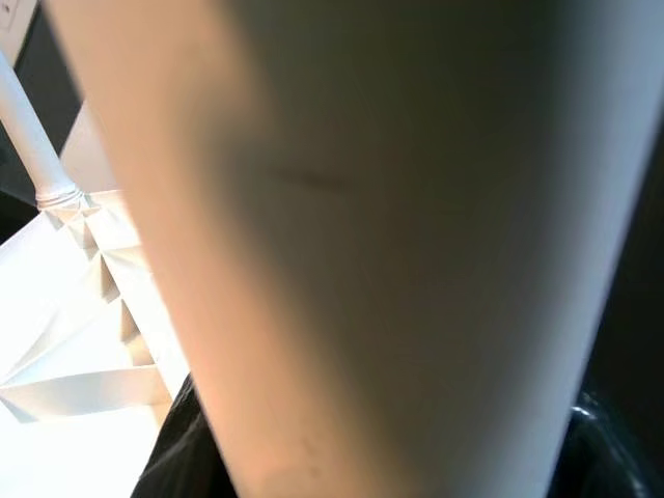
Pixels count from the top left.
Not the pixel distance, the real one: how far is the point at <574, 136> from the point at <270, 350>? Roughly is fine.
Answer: 5 centimetres
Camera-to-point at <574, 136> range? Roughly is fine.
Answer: 5 centimetres
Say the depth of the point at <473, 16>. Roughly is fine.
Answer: 4 centimetres
